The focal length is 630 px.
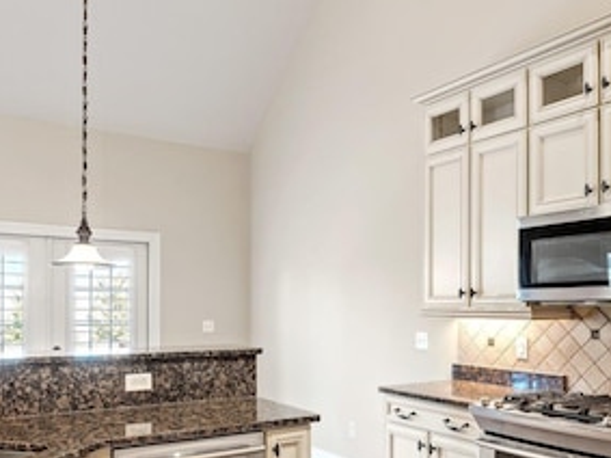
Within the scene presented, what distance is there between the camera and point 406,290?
15.0 ft

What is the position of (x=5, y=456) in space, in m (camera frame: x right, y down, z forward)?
(-1.07, 0.81, 2.16)

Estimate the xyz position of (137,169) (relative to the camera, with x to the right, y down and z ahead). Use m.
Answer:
(-1.67, -0.56, 6.35)

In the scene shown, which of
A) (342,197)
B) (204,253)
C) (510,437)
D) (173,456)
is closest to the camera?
(173,456)

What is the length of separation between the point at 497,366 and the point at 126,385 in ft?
7.20

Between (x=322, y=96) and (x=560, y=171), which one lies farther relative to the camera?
(x=322, y=96)

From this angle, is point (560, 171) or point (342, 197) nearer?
point (560, 171)

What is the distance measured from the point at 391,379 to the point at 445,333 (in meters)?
0.67

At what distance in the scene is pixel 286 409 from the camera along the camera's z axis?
9.48ft

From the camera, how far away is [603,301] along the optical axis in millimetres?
2752

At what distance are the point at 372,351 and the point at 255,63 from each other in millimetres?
2999

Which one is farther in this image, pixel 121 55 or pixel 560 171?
pixel 121 55

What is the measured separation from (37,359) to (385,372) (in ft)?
8.87

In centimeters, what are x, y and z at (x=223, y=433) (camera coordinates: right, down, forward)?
(-33, 83, 246)

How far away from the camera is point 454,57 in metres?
4.40

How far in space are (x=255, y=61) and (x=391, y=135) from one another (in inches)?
75.0

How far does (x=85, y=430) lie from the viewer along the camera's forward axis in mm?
2352

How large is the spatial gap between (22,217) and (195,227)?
1.68 meters

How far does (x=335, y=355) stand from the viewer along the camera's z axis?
17.3 feet

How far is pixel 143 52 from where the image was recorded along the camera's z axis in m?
5.69

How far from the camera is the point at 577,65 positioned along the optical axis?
3.07 m

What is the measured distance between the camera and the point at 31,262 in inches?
223

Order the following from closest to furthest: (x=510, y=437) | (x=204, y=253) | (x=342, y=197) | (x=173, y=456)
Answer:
(x=173, y=456) → (x=510, y=437) → (x=342, y=197) → (x=204, y=253)
